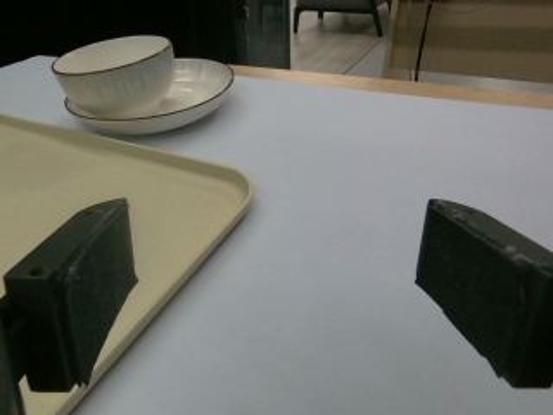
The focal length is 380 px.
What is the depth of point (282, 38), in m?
1.90
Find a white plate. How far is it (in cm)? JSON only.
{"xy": [203, 76], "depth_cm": 43.4}
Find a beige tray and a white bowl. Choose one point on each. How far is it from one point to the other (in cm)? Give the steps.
Beige tray: pixel (19, 172), depth ≈ 33.7 cm
White bowl: pixel (114, 75), depth ≈ 32.9 cm
Offset across the image ≈ 12.3 cm
Depth offset = 33.7 - 32.9 = 0.8 cm
Total distance = √(offset across the image² + depth offset²) = √(12.3² + 0.8²) = 12.3 cm
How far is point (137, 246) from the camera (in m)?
0.24
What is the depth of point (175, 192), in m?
0.29
